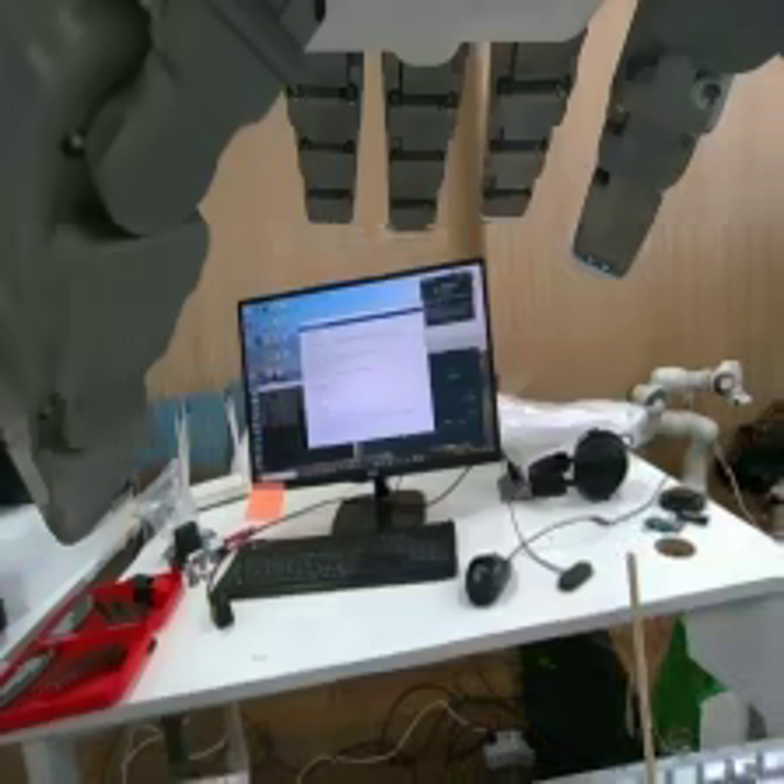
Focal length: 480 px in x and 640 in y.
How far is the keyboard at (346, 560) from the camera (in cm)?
90.7
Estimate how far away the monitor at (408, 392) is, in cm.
104.0
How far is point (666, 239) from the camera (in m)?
2.641
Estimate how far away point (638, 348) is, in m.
2.670
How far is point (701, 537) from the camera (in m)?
0.810
